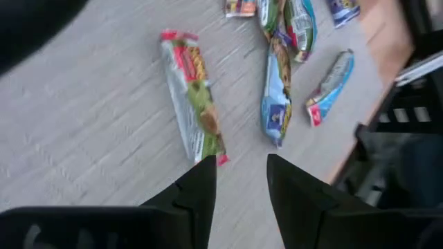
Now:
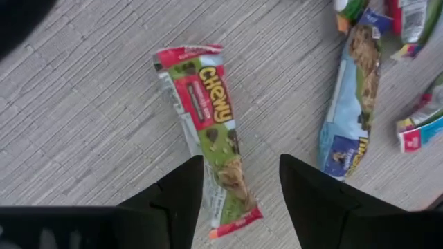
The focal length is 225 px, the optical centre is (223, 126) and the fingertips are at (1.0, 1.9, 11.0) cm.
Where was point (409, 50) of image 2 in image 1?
[302, 55]
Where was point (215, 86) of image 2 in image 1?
[197, 56]
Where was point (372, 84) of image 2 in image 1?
[287, 72]
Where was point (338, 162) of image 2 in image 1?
[275, 121]
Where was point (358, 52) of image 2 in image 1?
[277, 51]
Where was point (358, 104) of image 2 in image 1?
[281, 82]
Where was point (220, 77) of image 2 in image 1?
[199, 53]
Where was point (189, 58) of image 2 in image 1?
[180, 37]
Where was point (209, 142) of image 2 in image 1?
[194, 91]
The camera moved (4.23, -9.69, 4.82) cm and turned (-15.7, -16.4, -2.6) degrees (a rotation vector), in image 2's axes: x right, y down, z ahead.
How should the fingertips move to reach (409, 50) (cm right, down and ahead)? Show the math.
Match in image 1: (302, 55)
Lens distortion: small
Without the rotation = (302, 55) rotated by (15.7, 16.4, 2.6) degrees = (412, -36)
Disparity in y = -36 - 50 = -86 px
Pixels from centre = -36 - 126 = -162 px
Depth = (focal length * move down - pixels from centre * move ahead) / disparity = (225 * (-9.69) - (-162) * 4.82) / (-86) = (-2180.25 - (-780.84)) / (-86) = -1399.41 / (-86) = 16.3 cm
Right of the camera ~ 13.7 cm
Down from the camera ~ -5.6 cm
Offset = (right, down, depth) - fingertips = (13.7, -5.6, 16.3) - (1.0, 1.9, 11.0) = (12.7, -7.5, 5.3) cm
Between the fingers? no
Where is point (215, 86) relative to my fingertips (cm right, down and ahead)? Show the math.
Match in image 1: (197, 56)
Lens distortion: small
Without the rotation = (197, 56) rotated by (15.7, 16.4, 2.6) degrees = (269, -21)
Disparity in y = -21 - 86 = -107 px
Pixels from centre = -21 - 126 = -147 px
Depth = (focal length * move down - pixels from centre * move ahead) / disparity = (225 * (-9.69) - (-147) * 4.82) / (-107) = (-2180.25 - (-708.54)) / (-107) = -1471.71 / (-107) = 13.8 cm
Right of the camera = (x - centre x) * depth / focal length = (215 - 223) * 13.8 / 225 = -0.5 cm
Down from the camera = (y - centre y) * depth / focal length = (86 - 126) * 13.8 / 225 = -2.5 cm
Offset = (right, down, depth) - fingertips = (-0.5, -2.5, 13.8) - (1.0, 1.9, 11.0) = (-1.5, -4.4, 2.8) cm
Between the fingers? no
